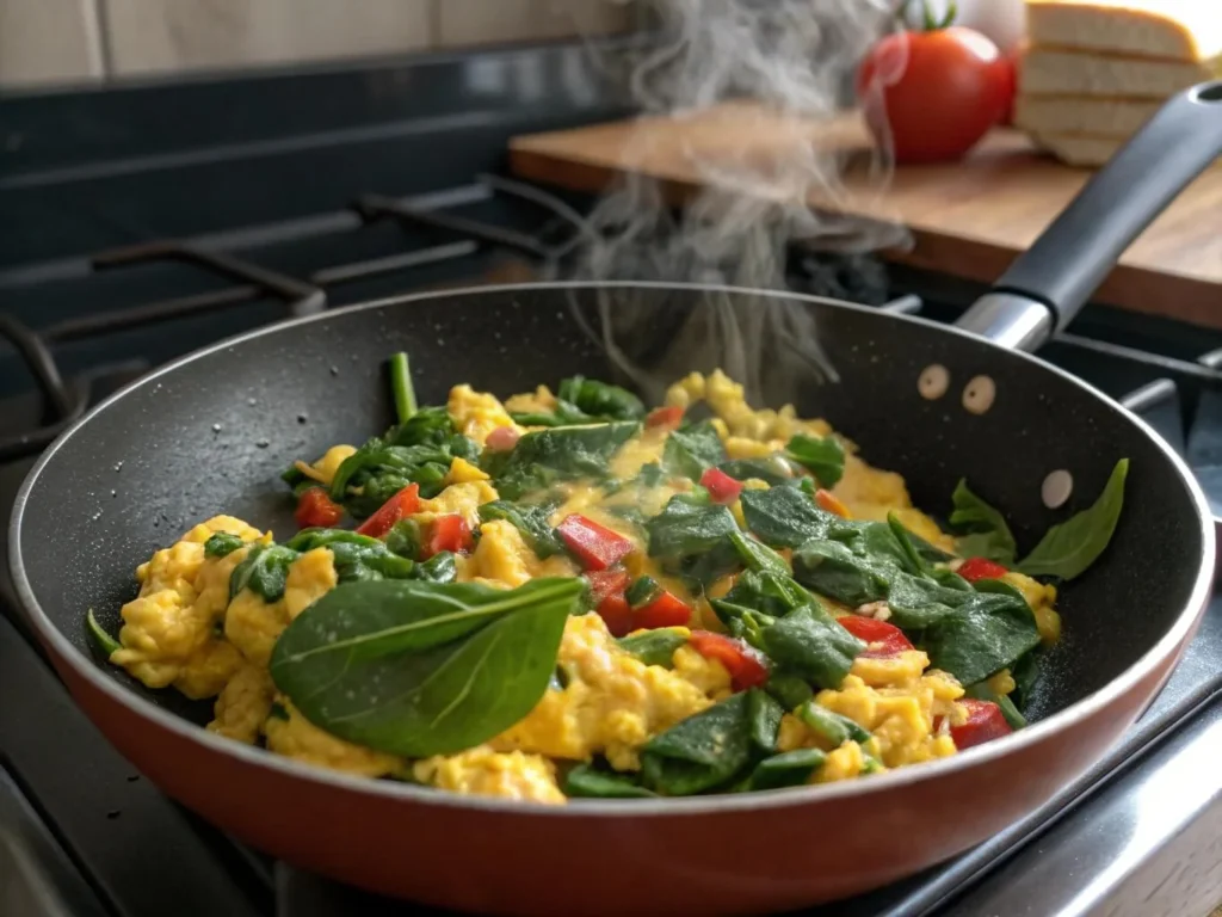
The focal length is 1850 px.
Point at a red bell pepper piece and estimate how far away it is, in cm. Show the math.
Pixel: (730, 658)
Endpoints: (692, 631), (766, 679)
Size in the image = sqrt((766 - 692)^2 + (679 - 631)^2) = 88 px
Actual size ≈ 2.0 cm
Depth = focal length * actual size / size in the image = 1850 * 2.0 / 88 = 42.0 cm
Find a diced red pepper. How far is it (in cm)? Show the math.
Pixel: (593, 542)
Endpoints: (559, 524), (623, 558)
Size in the image = sqrt((623 - 559)^2 + (558 - 524)^2) = 72 px
Actual size ≈ 1.8 cm
Depth = focal length * actual size / size in the image = 1850 * 1.8 / 72 = 46.2 cm
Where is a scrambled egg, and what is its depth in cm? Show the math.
Pixel: (588, 657)
Endpoints: (125, 627), (1057, 620)
Size in the image = sqrt((1057 - 125)^2 + (627 - 620)^2) = 932 px
Actual size ≈ 21.4 cm
Depth = focal length * actual size / size in the image = 1850 * 21.4 / 932 = 42.5 cm
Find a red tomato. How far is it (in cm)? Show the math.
Pixel: (934, 92)
Endpoints: (863, 108), (1013, 74)
Size in the image = sqrt((1013 - 863)^2 + (108 - 74)^2) = 154 px
Actual size ≈ 6.3 cm
Depth = focal length * actual size / size in the image = 1850 * 6.3 / 154 = 75.7 cm
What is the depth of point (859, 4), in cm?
77.8
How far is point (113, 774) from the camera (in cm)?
41.7
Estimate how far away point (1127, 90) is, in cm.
72.2
